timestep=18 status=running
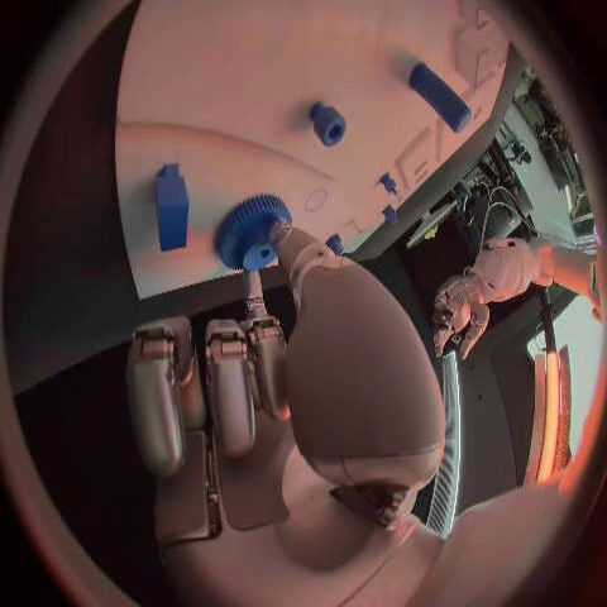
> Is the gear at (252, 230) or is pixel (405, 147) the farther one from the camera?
pixel (405, 147)
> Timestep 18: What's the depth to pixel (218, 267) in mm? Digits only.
140
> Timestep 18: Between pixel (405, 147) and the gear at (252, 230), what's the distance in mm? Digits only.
175
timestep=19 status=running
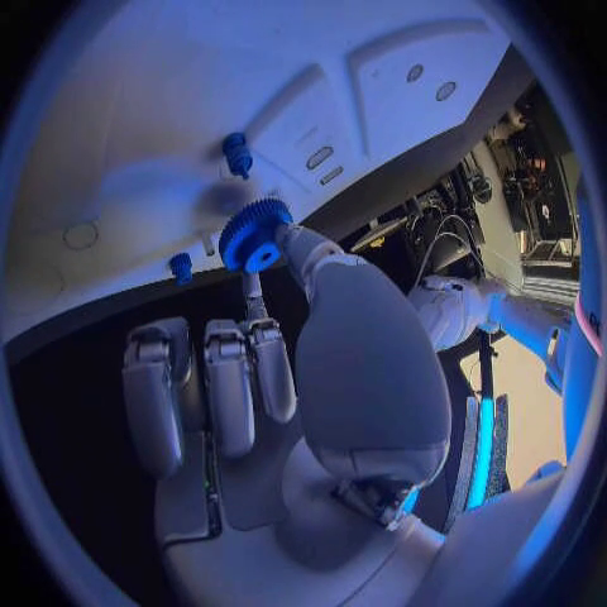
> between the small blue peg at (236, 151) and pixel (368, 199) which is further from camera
pixel (368, 199)
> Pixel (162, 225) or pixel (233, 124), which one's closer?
pixel (233, 124)
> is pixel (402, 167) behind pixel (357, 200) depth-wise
no
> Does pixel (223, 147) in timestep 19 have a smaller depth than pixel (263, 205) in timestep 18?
yes
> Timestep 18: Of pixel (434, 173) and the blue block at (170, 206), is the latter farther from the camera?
no
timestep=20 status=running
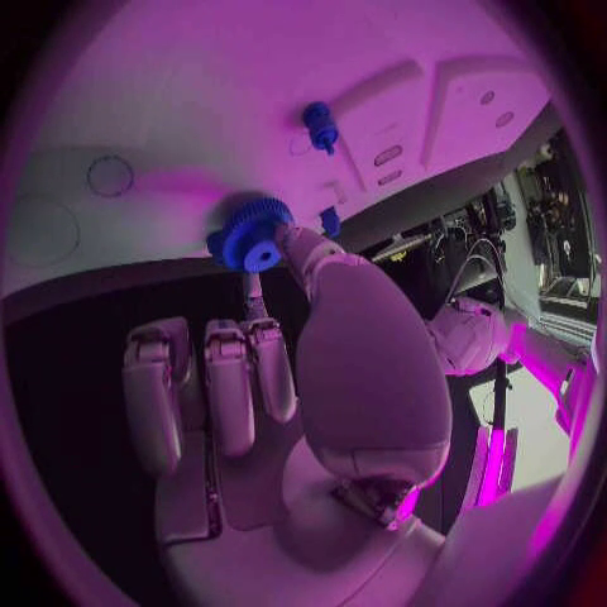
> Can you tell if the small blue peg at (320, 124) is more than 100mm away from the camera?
no
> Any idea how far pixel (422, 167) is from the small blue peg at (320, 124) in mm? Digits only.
141
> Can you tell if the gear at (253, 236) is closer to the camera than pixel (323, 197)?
yes
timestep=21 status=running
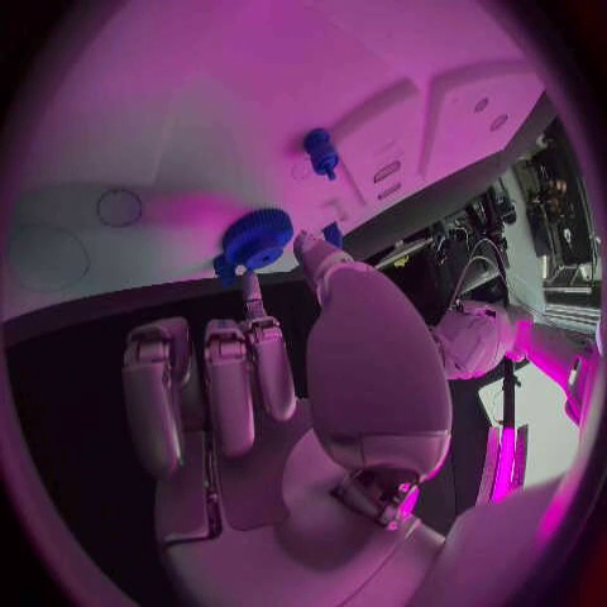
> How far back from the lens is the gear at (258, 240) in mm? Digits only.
123
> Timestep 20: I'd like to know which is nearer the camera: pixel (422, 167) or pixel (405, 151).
pixel (405, 151)
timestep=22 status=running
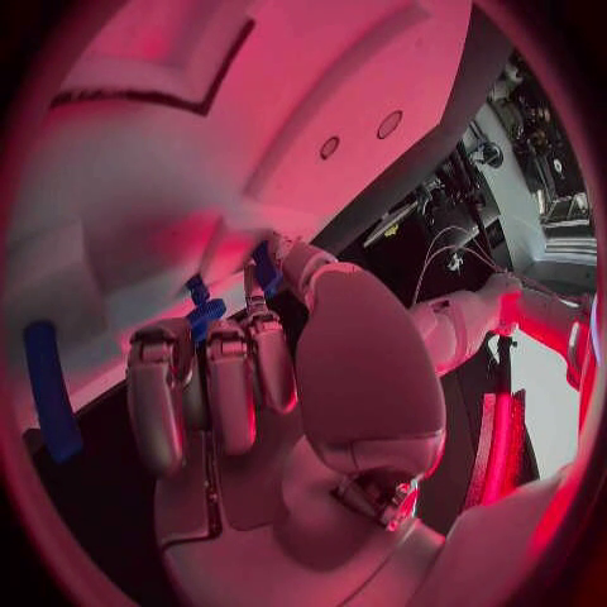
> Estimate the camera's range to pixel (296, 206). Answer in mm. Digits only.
119
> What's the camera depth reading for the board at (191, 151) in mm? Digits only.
44
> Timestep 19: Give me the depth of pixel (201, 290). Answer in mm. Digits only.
296
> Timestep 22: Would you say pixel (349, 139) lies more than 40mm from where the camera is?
yes
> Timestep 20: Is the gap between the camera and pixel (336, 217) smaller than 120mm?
no
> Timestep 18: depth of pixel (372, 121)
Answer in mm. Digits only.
88
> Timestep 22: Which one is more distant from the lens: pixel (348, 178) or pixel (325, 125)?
pixel (348, 178)
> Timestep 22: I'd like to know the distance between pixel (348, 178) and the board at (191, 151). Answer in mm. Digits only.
125
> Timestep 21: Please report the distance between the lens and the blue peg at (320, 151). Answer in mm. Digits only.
70
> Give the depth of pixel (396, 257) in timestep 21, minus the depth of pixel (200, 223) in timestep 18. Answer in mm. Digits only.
1286
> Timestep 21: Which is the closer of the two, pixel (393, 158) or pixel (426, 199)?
pixel (393, 158)
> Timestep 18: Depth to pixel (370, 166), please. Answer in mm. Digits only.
137
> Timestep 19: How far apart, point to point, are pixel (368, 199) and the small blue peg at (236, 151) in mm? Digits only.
300
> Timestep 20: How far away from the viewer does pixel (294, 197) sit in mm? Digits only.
137
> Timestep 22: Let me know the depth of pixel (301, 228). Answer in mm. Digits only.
162
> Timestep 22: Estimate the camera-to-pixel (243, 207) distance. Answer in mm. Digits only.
87
